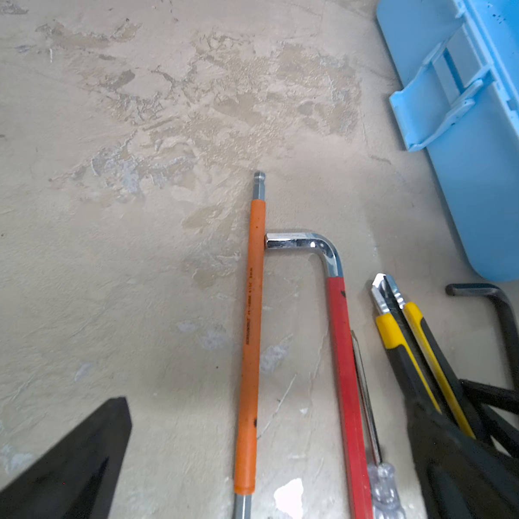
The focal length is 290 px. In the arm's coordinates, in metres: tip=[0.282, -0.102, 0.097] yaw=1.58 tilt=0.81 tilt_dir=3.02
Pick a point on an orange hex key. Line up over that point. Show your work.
Orange hex key: pixel (249, 342)
Spot straight below the gripper: (246, 394)
Error right in the picture ≈ 0.001 m
Error up in the picture ≈ 0.026 m
Picture right, in the arm's axes = (cos(yaw), sin(yaw)) = (cos(1.58), sin(1.58)) = (-0.009, 1.000)
Picture up, in the arm's axes = (-sin(yaw), cos(yaw)) = (-1.000, -0.009)
Move = error right × picture right + error up × picture up = 0.001 × (-0.009, 1.000) + 0.026 × (-1.000, -0.009) = (-0.026, 0.001) m
Target = tip + move = (0.282, -0.102) + (-0.026, 0.001) = (0.256, -0.101) m
Length of the move = √((-0.026)² + 0.001²) = 0.026 m
Lined up before moving (within 0.02 m)? 0.026 ≥ 0.02, so no
